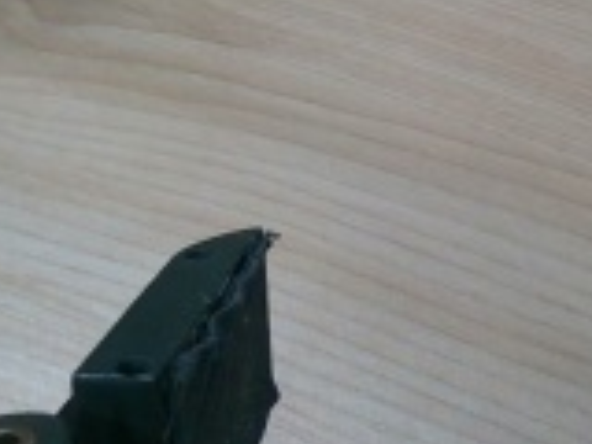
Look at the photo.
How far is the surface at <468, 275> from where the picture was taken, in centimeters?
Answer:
around 17.5 centimeters
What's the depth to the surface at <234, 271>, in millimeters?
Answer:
around 93 millimeters
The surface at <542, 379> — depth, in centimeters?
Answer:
around 15.7 centimeters
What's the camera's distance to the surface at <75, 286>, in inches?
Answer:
around 7.3 inches
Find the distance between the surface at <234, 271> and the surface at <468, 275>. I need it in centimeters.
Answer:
around 9.3 centimeters
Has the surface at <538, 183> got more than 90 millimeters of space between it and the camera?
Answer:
yes
